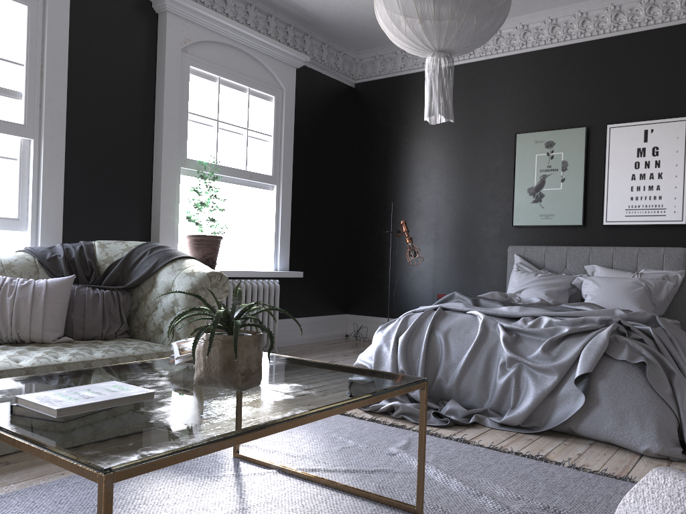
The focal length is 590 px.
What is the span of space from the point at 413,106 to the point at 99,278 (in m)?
4.85

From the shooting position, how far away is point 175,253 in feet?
14.2

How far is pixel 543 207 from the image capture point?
21.7 feet

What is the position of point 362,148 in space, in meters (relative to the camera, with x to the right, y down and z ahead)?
(0.27, -1.64, 8.13)

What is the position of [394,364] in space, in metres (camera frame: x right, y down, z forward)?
(0.38, 0.69, 4.31)

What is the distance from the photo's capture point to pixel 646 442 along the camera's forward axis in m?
3.31

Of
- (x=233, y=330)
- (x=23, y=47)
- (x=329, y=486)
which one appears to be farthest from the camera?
(x=23, y=47)

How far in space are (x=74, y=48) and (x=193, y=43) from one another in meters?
1.24

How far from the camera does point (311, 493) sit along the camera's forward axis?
260 cm

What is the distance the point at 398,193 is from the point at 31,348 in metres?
5.18

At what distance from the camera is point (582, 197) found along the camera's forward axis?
6.37 m

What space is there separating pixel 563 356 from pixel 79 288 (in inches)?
128

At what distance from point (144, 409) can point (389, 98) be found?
6.79 m

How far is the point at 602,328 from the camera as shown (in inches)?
152

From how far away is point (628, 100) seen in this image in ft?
20.2

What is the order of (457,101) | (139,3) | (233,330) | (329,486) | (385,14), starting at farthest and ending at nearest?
(457,101) → (139,3) → (385,14) → (329,486) → (233,330)

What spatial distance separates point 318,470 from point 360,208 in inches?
219

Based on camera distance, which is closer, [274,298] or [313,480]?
[313,480]

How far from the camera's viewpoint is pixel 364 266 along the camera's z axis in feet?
26.5

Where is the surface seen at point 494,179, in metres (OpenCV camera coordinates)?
(1.78, -1.05, 7.01)

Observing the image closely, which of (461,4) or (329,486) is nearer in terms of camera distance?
(329,486)

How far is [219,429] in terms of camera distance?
1.58 metres

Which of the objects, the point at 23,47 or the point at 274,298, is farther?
the point at 274,298
